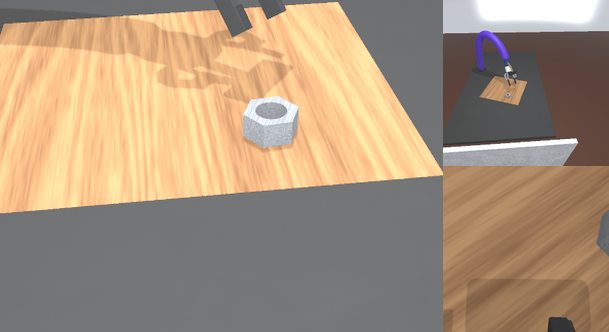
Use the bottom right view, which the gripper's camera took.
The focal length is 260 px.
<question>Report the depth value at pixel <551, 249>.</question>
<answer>Somewhere near 0.173m.</answer>
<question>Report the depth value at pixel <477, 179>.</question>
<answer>Somewhere near 0.177m.</answer>
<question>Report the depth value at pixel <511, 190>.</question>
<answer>Somewhere near 0.179m.</answer>
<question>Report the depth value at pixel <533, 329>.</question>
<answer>Somewhere near 0.157m.</answer>
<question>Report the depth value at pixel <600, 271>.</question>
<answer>Somewhere near 0.174m.</answer>
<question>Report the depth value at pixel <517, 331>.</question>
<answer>Somewhere near 0.155m.</answer>
